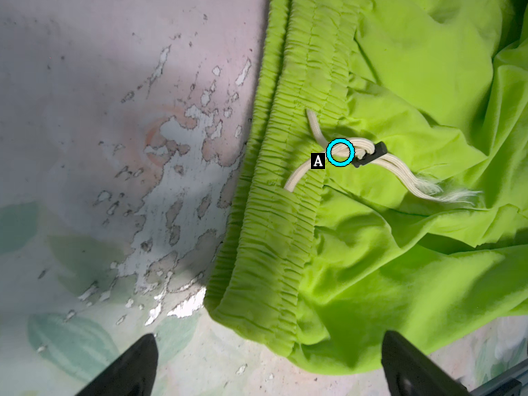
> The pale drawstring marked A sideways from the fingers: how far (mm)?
right: 46 millimetres
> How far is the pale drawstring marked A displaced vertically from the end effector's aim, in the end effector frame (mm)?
up: 53 millimetres
